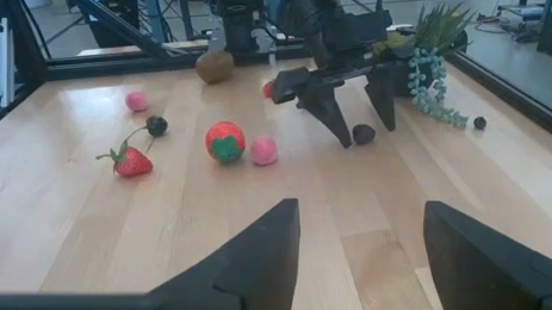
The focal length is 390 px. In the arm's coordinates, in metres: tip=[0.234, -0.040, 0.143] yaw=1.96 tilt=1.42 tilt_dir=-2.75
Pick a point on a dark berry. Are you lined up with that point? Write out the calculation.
Dark berry: pixel (157, 124)
Going straight down, the gripper lands: below the image
Gap right in the image: about -0.215 m
Gap up in the image: about 0.346 m
Image right, in the arm's axes = (cos(yaw), sin(yaw)) = (cos(1.96), sin(1.96)) = (-0.379, 0.925)
Image up, in the arm's axes = (-sin(yaw), cos(yaw)) = (-0.925, -0.379)
Move = gap right * image right + gap up * image up = -0.215 * (-0.379, 0.925) + 0.346 * (-0.925, -0.379) = (-0.239, -0.330) m
Goal = tip + move = (0.234, -0.040) + (-0.239, -0.330) = (-0.005, -0.370) m
Length of the move = sqrt((-0.239)^2 + (-0.330)^2) = 0.407 m
Lined up (within 0.02 m)? 0.407 >= 0.02, so no
